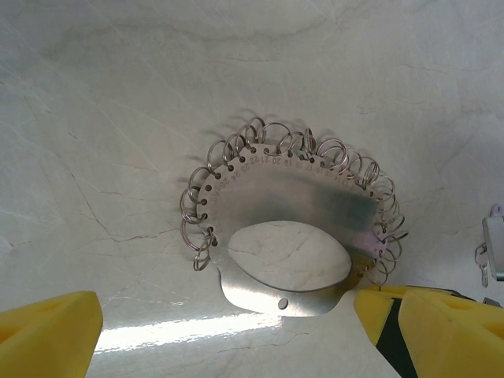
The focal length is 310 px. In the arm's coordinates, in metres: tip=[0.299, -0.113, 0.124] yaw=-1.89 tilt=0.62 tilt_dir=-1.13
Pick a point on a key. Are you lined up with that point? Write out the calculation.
Key: pixel (482, 264)
Spot straight below the gripper: (167, 242)
Gap right in the picture: about 0.347 m
Gap up in the picture: about -0.059 m
Picture right, in the arm's axes = (cos(yaw), sin(yaw)) = (cos(-1.89), sin(-1.89)) = (-0.314, -0.949)
Picture up, in the arm's axes = (-sin(yaw), cos(yaw)) = (0.949, -0.314)
Move = gap right * picture right + gap up * picture up = 0.347 * (-0.314, -0.949) + (-0.059) * (0.949, -0.314) = (-0.165, -0.311) m
Goal = tip + move = (0.299, -0.113) + (-0.165, -0.311) = (0.134, -0.424) m
Length of the move = sqrt((-0.165)^2 + (-0.311)^2) = 0.352 m
Lined up (within 0.02 m)? 0.352 >= 0.02, so no
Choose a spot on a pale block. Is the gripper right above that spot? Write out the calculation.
Pale block: pixel (494, 235)
Spot straight below the gripper: (167, 242)
Gap right in the picture: about 0.364 m
Gap up in the picture: about -0.028 m (measured in the arm's xy plane; from this camera angle, the point appears above the landing spot)
Picture right, in the arm's axes = (cos(yaw), sin(yaw)) = (cos(-1.89), sin(-1.89)) = (-0.314, -0.949)
Picture up, in the arm's axes = (-sin(yaw), cos(yaw)) = (0.949, -0.314)
Move = gap right * picture right + gap up * picture up = 0.364 * (-0.314, -0.949) + (-0.028) * (0.949, -0.314) = (-0.141, -0.337) m
Goal = tip + move = (0.299, -0.113) + (-0.141, -0.337) = (0.158, -0.450) m
Length of the move = sqrt((-0.141)^2 + (-0.337)^2) = 0.365 m
Lined up (within 0.02 m)? 0.365 >= 0.02, so no
